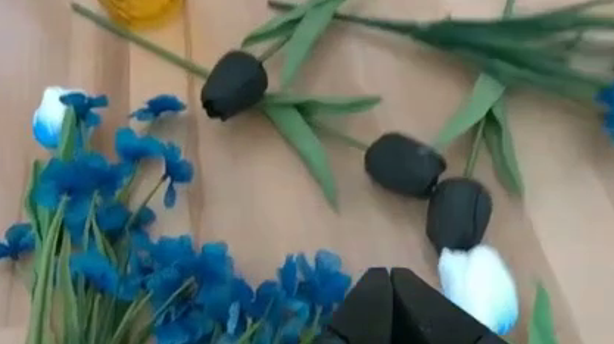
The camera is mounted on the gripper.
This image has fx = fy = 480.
the dark tulips width, estimated: 0.034 m
direct distance the dark tulips @ (458, 210)–the white tulip @ (477, 284): 0.041 m
depth reading for the white tulip: 0.229 m
